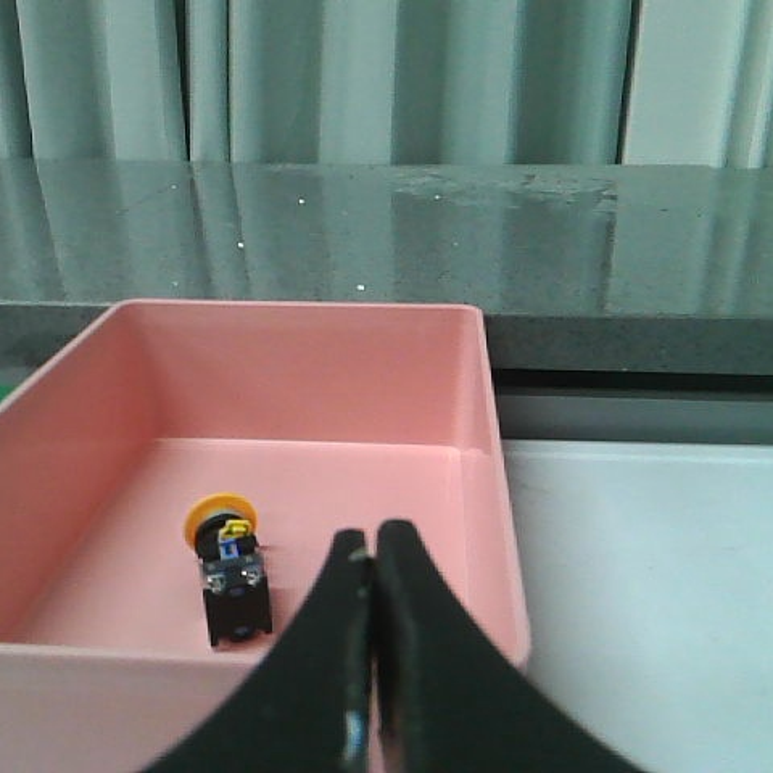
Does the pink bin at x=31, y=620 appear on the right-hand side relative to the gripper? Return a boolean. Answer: false
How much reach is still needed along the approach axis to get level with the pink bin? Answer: 0.218 metres
